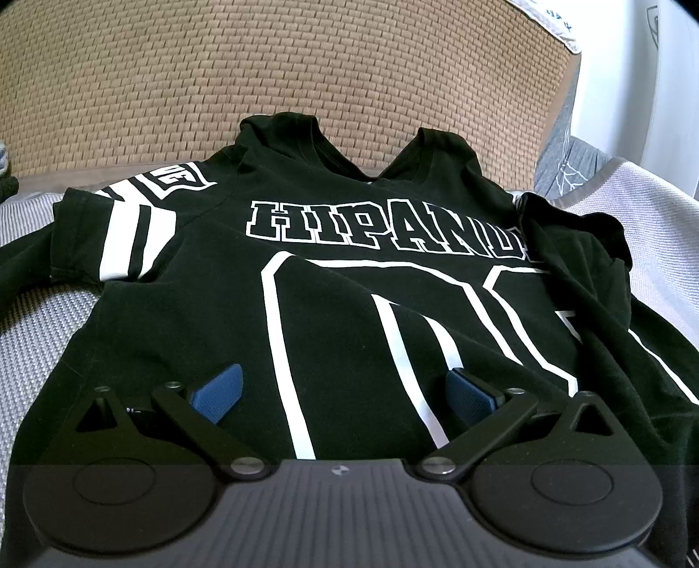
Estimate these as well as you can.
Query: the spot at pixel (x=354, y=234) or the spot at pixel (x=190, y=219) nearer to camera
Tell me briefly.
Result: The spot at pixel (x=190, y=219) is in front.
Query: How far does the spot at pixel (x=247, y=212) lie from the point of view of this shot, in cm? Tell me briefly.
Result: Roughly 24.7 cm.
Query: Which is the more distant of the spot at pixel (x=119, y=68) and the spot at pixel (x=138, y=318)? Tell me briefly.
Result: The spot at pixel (x=119, y=68), it's more distant.
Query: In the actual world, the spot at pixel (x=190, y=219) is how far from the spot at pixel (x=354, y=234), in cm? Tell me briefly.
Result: That's roughly 12.5 cm.
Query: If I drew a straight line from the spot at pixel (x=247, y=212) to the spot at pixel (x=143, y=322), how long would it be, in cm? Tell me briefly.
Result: Straight line: 13.4 cm.
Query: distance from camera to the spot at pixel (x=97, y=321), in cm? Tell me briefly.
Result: Somewhere near 13.4 cm.
